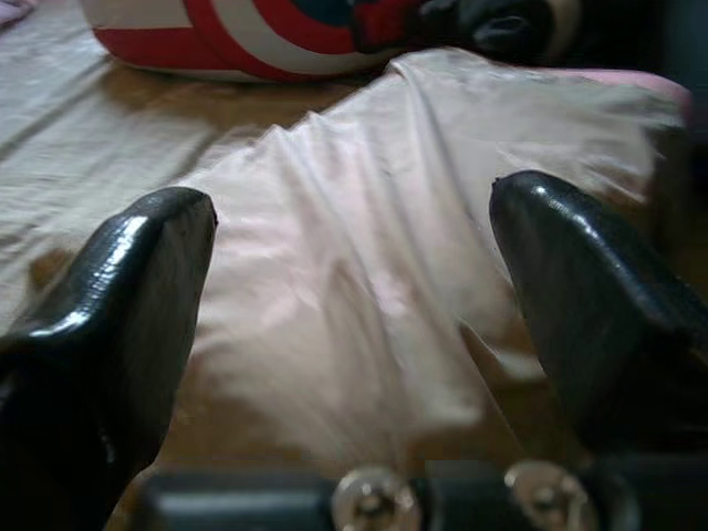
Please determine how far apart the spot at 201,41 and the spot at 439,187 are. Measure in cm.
55.1 cm.
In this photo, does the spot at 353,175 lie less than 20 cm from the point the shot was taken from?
No.
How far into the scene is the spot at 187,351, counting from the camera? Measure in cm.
8.2 cm.
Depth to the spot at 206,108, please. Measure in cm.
72.9 cm.
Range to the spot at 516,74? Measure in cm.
53.6 cm.
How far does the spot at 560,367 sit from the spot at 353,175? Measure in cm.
33.6 cm.
